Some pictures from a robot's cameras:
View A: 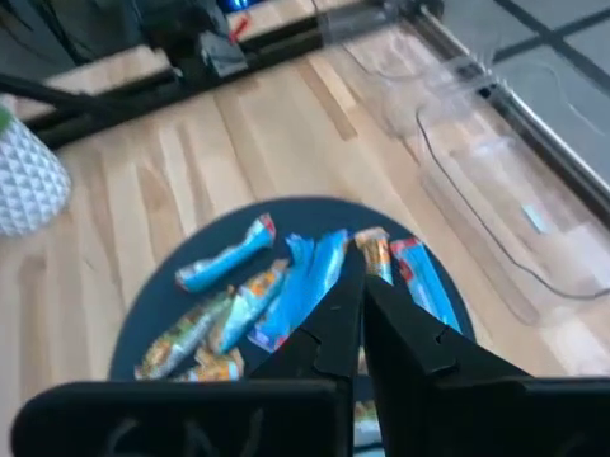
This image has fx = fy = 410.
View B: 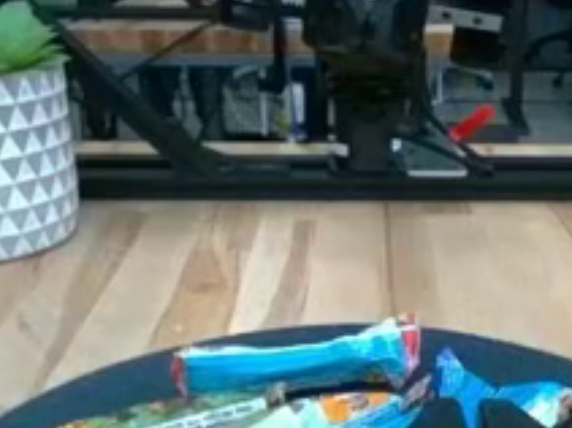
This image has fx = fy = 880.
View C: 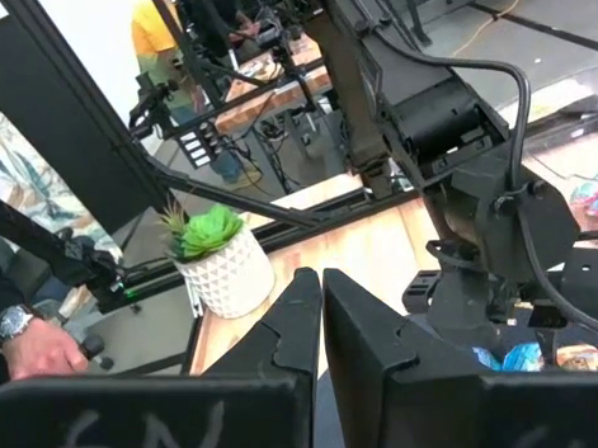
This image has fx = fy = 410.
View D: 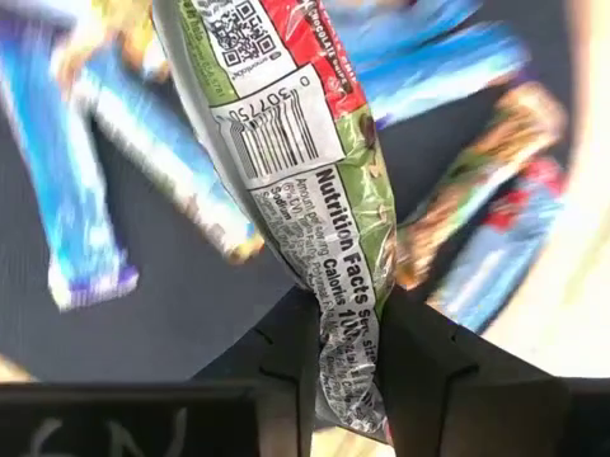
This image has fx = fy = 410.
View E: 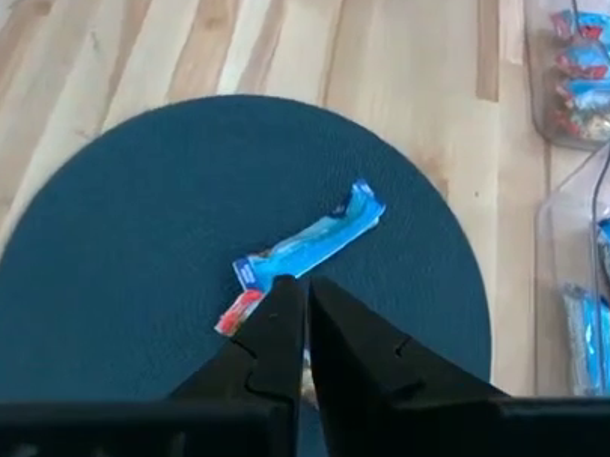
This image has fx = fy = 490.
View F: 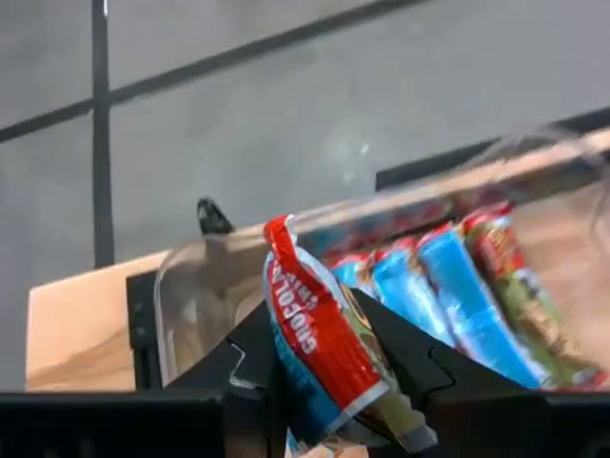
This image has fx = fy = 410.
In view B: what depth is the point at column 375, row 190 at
Approximately 29.5 inches
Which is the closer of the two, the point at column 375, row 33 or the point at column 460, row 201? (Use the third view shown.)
The point at column 460, row 201
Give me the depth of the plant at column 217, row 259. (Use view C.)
Approximately 24.3 inches
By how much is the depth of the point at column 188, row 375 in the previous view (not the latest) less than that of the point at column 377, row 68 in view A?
11.3 inches
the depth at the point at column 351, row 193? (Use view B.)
Approximately 29.6 inches
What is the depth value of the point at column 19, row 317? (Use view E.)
Approximately 13.5 inches
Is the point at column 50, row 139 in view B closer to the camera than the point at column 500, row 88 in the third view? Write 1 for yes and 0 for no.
1
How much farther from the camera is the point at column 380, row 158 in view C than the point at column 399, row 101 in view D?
18.8 inches
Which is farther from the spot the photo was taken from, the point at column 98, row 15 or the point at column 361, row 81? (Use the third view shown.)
The point at column 98, row 15
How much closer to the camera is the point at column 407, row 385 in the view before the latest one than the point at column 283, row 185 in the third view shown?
73.2 inches
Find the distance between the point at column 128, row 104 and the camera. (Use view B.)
Approximately 28.9 inches
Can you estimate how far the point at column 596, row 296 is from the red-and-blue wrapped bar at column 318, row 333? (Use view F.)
Approximately 12.0 inches
